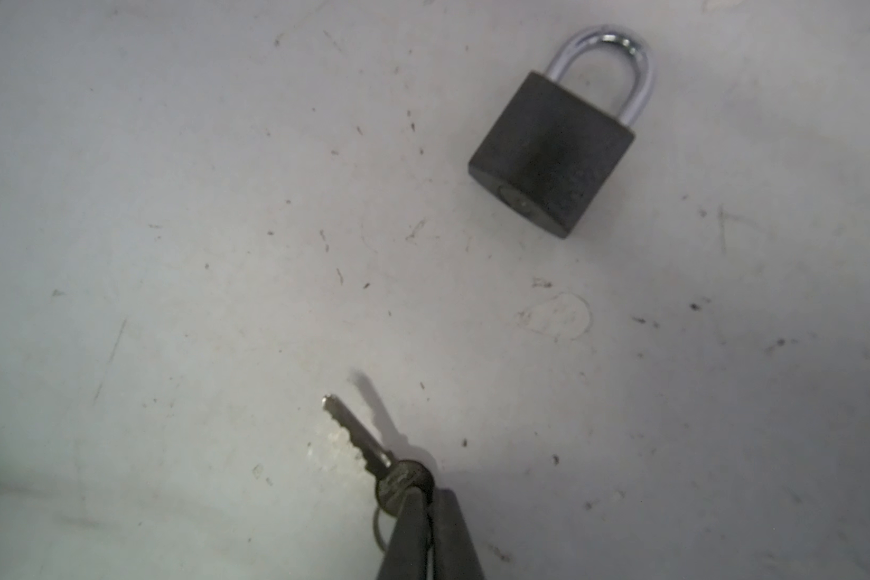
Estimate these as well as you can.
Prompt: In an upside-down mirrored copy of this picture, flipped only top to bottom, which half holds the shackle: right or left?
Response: Right

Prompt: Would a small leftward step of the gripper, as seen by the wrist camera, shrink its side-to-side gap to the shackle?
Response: No

